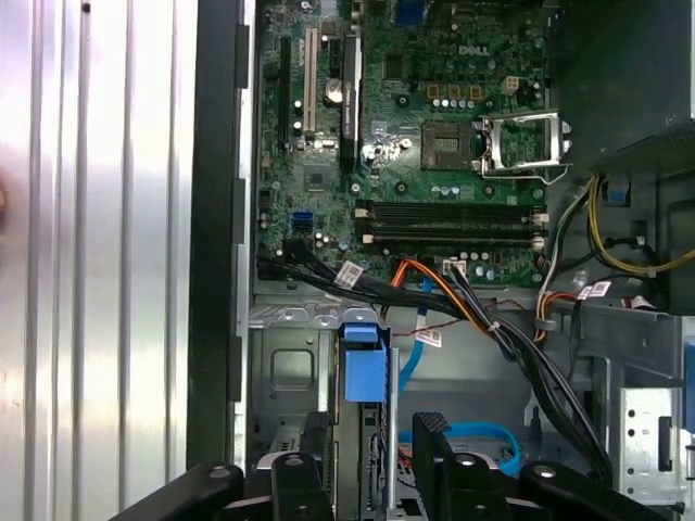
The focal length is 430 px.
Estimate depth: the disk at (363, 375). 22.0 centimetres
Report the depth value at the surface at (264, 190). 34.9 centimetres
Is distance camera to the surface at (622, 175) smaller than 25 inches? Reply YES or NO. YES
